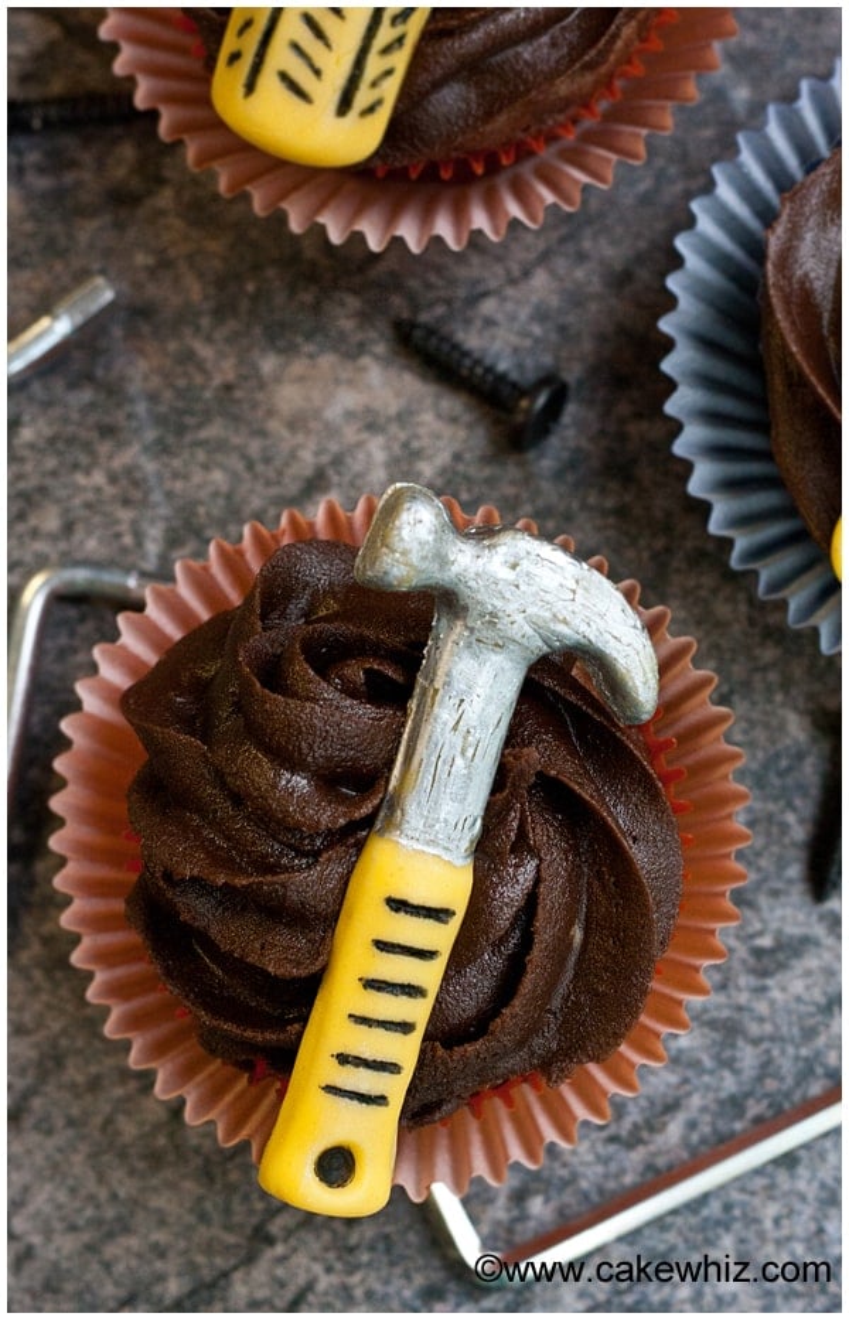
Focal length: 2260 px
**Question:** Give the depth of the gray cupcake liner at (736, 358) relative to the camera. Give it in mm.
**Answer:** Roughly 248 mm from the viewpoint.

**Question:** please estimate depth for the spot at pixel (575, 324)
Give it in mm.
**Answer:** The camera is 259 mm from the spot at pixel (575, 324).

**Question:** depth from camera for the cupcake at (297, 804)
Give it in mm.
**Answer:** Roughly 207 mm.

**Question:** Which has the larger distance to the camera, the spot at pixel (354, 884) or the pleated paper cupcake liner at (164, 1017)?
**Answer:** the pleated paper cupcake liner at (164, 1017)

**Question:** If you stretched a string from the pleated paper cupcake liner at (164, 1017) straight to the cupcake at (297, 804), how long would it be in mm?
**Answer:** Close to 40 mm.

